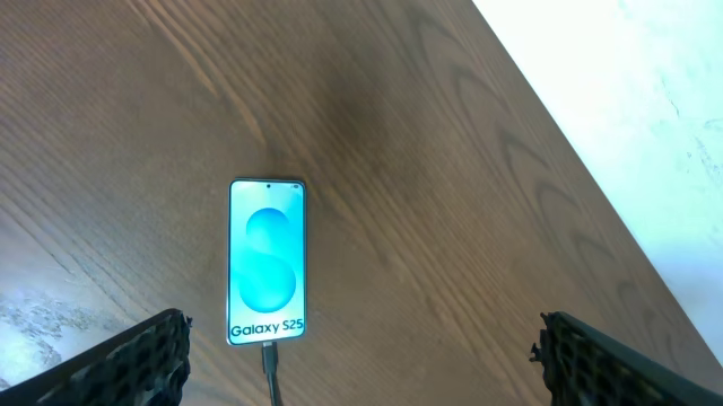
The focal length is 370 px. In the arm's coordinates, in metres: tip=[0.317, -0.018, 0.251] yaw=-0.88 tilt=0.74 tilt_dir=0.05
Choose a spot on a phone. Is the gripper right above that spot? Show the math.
Phone: at (268, 262)
Going straight down, the gripper lands at: (221, 269)
Gap right in the picture: about 0.039 m
Gap up in the picture: about 0.006 m
Picture right, in the arm's axes = (cos(yaw), sin(yaw)) = (cos(-0.88), sin(-0.88)) = (0.637, -0.771)
Picture up, in the arm's axes = (-sin(yaw), cos(yaw)) = (0.771, 0.637)
Move = gap right * picture right + gap up * picture up = 0.039 * (0.637, -0.771) + 0.006 * (0.771, 0.637) = (0.029, -0.026) m
New position = tip + move = (0.317, -0.018) + (0.029, -0.026) = (0.346, -0.044) m
Length of the move = sqrt(0.029^2 + (-0.026)^2) = 0.039 m
Lined up (within 0.02 m)? 0.039 >= 0.02, so no
